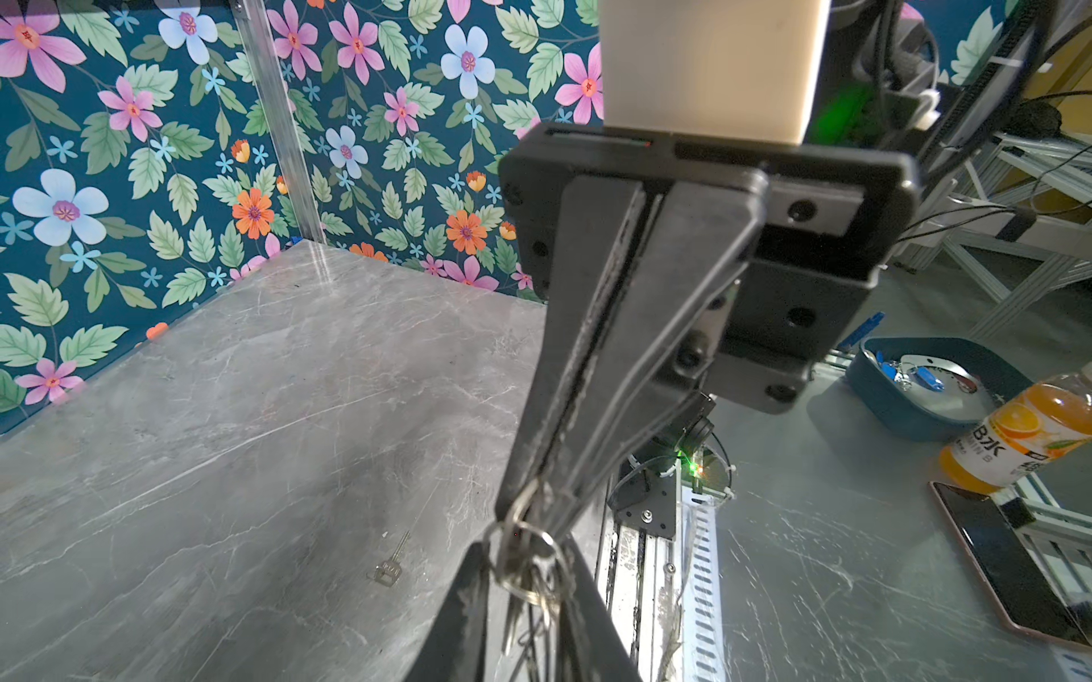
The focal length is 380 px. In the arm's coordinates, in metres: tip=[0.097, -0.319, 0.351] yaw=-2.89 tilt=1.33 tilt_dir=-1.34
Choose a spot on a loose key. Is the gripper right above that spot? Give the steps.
Loose key: at (391, 569)
Going straight down, the gripper lands at: (520, 565)
Offset right in the image ≈ -0.107 m
Offset up in the image ≈ 0.125 m
Image right, in the arm's axes = (cos(yaw), sin(yaw)) = (cos(-2.89), sin(-2.89)) = (-0.969, -0.249)
Image up, in the arm's axes = (-sin(yaw), cos(yaw)) = (0.249, -0.969)
Move = offset right × image right + offset up × image up = -0.107 × (-0.969, -0.249) + 0.125 × (0.249, -0.969) = (0.135, -0.094) m
Target = tip + move = (0.097, -0.319) + (0.135, -0.094) = (0.232, -0.413) m
Distance to move = √(0.135² + (-0.094)²) = 0.165 m
Lined up (within 0.02 m)? 0.165 ≥ 0.02, so no
